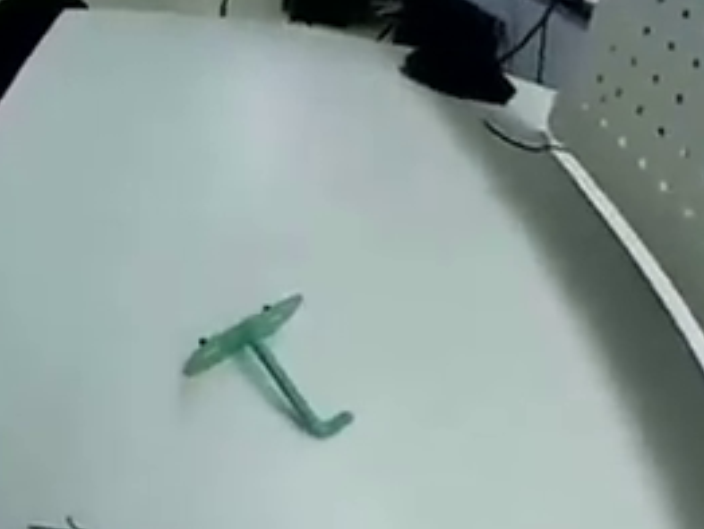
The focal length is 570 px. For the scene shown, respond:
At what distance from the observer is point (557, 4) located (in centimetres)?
209.0

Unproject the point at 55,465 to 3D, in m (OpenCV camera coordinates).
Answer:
(-0.078, 0.052, 0.128)

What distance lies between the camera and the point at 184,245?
213mm

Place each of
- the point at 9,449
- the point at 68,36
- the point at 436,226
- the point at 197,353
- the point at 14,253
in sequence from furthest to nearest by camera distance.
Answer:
the point at 68,36, the point at 436,226, the point at 14,253, the point at 197,353, the point at 9,449

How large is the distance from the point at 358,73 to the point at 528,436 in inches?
12.71

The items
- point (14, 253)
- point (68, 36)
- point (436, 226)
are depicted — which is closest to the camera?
point (14, 253)

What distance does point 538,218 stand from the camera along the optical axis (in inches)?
12.78

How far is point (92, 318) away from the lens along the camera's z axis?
0.563 feet

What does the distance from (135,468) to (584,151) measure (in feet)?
1.202

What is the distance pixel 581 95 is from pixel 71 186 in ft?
1.148

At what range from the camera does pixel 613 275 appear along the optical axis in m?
0.306

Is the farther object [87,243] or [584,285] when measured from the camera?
[584,285]

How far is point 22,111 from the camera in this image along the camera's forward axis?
10.51 inches

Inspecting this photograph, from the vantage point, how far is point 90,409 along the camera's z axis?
0.145m

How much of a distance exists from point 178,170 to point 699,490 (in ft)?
0.897

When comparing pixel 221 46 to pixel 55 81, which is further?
pixel 221 46

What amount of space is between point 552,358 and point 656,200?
0.532 ft

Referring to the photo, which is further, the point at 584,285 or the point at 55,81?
the point at 55,81

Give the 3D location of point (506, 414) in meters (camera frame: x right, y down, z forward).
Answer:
(0.057, 0.052, 0.194)

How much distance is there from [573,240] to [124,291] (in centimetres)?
25.0

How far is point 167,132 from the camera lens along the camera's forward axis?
28.0cm

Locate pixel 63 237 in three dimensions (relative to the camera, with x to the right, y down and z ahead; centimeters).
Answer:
(-10.9, -1.4, 19.8)

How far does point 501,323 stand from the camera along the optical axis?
234 millimetres
